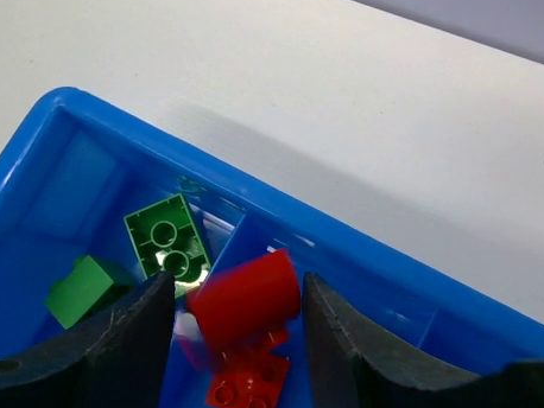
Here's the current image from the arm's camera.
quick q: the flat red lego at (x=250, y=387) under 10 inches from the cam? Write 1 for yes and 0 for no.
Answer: 1
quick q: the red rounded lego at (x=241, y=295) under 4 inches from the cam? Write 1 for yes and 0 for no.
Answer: 0
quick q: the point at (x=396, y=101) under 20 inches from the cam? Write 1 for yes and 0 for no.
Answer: 1
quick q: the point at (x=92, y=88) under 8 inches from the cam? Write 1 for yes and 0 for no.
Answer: 0
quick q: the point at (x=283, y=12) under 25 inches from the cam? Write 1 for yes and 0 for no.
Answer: 1
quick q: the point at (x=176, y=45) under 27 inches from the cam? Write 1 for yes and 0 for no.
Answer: 1
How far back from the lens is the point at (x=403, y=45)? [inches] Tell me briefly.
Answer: Maybe 10.7 inches.
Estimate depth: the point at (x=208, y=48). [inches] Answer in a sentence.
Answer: The depth is 11.0 inches.
